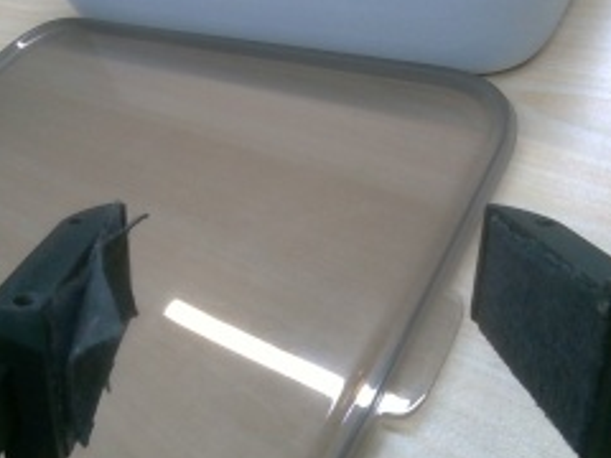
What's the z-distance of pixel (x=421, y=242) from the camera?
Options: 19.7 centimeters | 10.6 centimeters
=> 19.7 centimeters
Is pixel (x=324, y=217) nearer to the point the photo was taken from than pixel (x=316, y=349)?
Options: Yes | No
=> No
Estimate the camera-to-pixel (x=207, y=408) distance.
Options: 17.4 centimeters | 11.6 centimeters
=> 17.4 centimeters
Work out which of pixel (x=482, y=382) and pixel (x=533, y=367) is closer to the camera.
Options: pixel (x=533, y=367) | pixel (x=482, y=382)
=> pixel (x=533, y=367)
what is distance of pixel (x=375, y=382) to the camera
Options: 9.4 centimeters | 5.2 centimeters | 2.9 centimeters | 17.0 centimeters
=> 17.0 centimeters
